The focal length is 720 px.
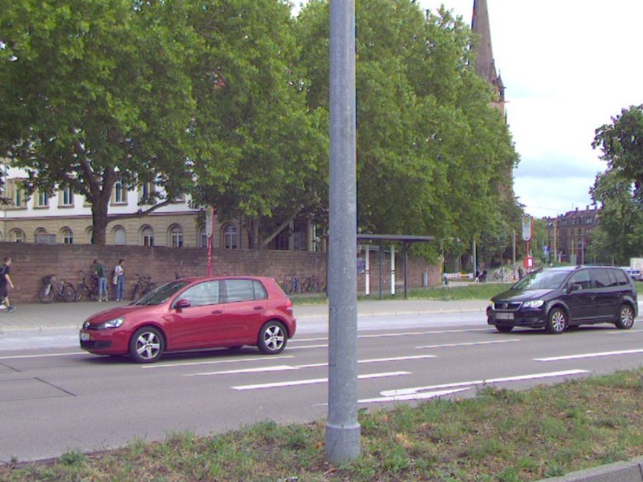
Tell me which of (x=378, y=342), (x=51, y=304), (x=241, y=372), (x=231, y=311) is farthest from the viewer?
(x=51, y=304)

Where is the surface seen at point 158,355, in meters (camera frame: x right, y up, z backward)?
(-2.91, -1.95, -12.56)

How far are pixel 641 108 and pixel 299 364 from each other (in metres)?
42.4

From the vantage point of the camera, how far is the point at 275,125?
91.3 ft

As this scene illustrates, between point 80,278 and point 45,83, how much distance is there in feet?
32.7

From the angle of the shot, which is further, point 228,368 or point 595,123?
point 595,123

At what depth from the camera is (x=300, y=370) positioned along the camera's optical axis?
10.4m

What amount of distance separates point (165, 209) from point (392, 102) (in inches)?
1297

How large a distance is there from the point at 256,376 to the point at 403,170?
92.7ft

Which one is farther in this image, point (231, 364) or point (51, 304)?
point (51, 304)

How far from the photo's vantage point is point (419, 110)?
1585 inches

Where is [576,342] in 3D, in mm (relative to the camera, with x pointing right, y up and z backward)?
(4835, -1874, -14589)

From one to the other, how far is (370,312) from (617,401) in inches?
649

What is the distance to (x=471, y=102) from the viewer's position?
4685cm

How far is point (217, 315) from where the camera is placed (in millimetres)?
13084

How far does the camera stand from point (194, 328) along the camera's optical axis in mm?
12824

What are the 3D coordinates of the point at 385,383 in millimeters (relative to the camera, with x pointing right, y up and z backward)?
(762, -1693, -9033)

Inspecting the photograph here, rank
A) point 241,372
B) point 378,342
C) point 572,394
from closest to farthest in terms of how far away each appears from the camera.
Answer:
point 572,394 < point 241,372 < point 378,342

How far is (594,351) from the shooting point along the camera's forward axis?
12.7 meters

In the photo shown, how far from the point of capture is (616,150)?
155 ft

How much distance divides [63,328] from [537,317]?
11.8 metres

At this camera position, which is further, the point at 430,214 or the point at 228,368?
the point at 430,214

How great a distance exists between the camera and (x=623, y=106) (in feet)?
156
